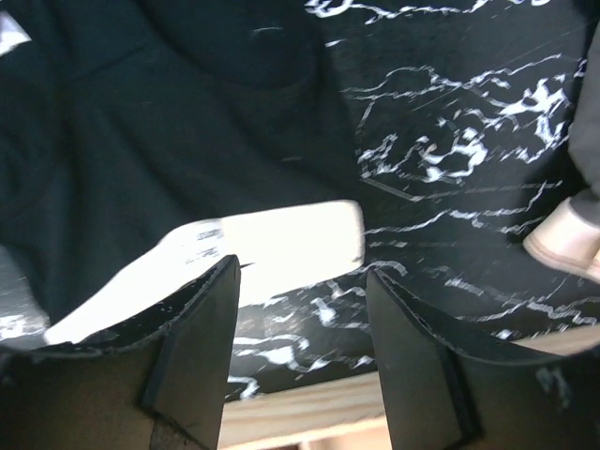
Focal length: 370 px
[request] How far does the black fabric at (x=134, y=140) sit to either side of the jaws?
[reply] 114 mm to the left
[request] Report the distance the black fabric at (x=134, y=140) lies ahead of the fingertips along the gripper's heading.
[reply] 127 mm
